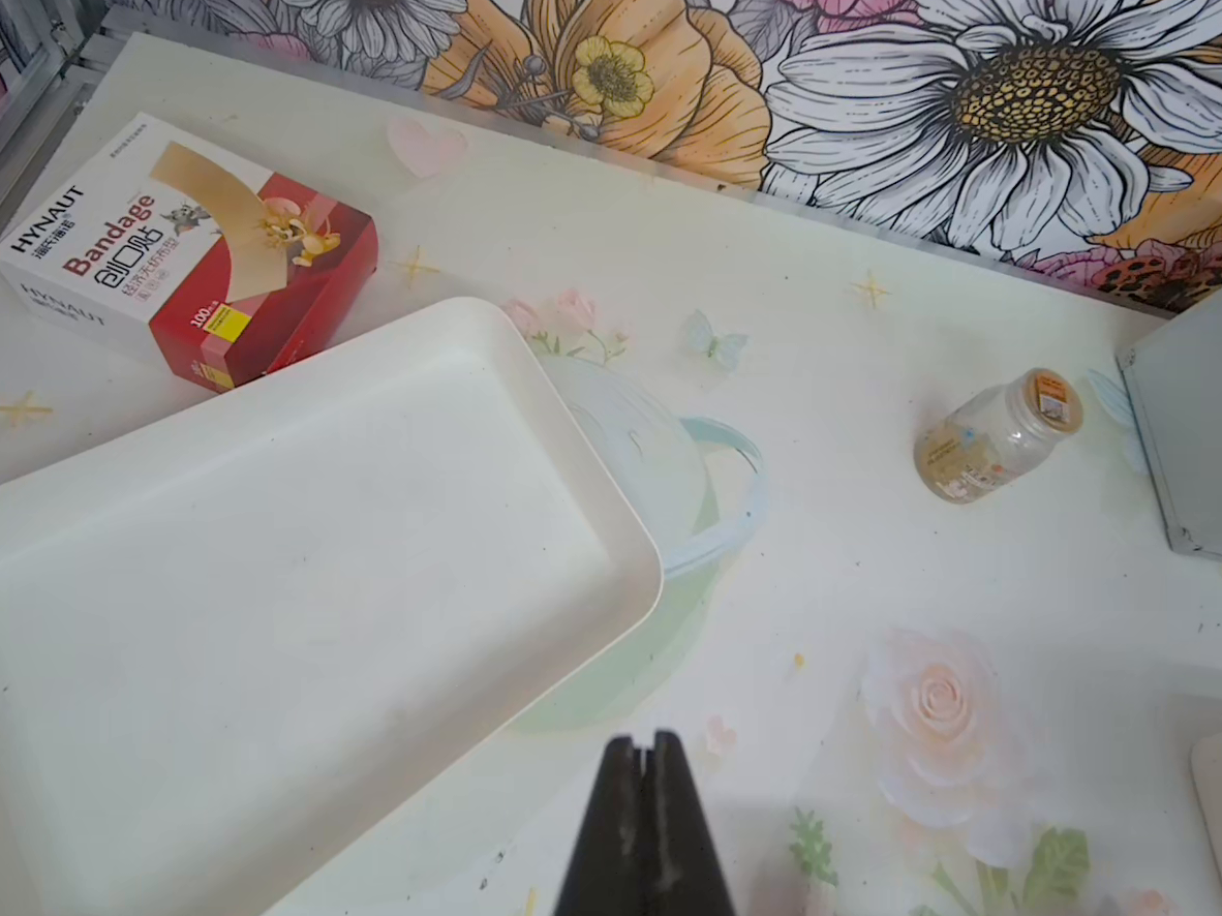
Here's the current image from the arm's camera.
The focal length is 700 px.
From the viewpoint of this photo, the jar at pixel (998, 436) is 41 cm away.
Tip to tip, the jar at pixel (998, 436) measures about 10 cm.
